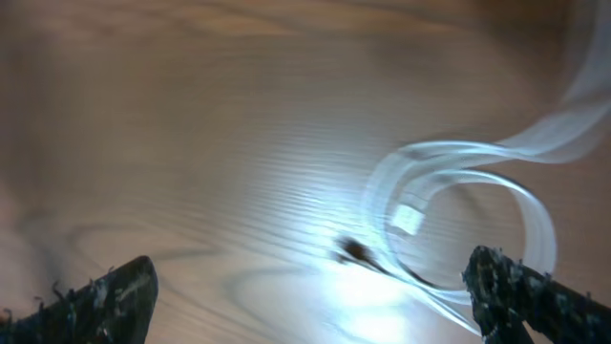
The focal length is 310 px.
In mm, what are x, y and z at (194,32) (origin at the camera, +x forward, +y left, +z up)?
(236, 83, 105)

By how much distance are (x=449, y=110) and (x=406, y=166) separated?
0.04 metres

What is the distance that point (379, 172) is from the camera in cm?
21.5

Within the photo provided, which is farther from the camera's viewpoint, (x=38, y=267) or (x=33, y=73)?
(x=38, y=267)

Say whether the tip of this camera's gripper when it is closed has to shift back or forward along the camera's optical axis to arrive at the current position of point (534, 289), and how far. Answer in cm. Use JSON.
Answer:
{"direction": "back", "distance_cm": 2.5}

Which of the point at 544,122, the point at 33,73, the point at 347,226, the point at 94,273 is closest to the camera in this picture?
the point at 544,122

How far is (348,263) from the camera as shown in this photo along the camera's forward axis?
0.24 m

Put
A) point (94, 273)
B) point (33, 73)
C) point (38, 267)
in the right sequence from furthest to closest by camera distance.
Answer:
point (38, 267), point (94, 273), point (33, 73)

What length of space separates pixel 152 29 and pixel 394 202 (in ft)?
0.76

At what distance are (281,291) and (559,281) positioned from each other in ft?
0.65

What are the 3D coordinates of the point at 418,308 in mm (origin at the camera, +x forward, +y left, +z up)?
(229, -86, -103)

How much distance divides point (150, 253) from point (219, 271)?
0.266 ft

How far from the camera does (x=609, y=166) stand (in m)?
0.17

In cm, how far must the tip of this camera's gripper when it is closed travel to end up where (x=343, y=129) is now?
14.0

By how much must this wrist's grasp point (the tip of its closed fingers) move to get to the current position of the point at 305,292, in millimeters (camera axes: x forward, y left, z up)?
(165, -3, -68)

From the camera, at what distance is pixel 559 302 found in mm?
64

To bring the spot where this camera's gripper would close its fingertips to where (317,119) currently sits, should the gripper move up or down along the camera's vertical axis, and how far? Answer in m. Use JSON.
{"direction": "up", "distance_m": 0.071}

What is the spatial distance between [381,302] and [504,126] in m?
0.15

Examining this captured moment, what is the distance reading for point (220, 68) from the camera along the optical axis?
23.6 cm

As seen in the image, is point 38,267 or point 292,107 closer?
point 292,107

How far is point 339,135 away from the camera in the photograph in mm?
218

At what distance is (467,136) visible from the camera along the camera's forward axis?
191 mm

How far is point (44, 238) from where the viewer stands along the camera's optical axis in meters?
0.36

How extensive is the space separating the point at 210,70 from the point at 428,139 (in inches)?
6.60

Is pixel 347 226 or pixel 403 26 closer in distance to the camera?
pixel 403 26

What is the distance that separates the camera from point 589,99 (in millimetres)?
167

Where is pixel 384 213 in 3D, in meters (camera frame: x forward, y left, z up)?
(0.221, -0.058, -0.031)
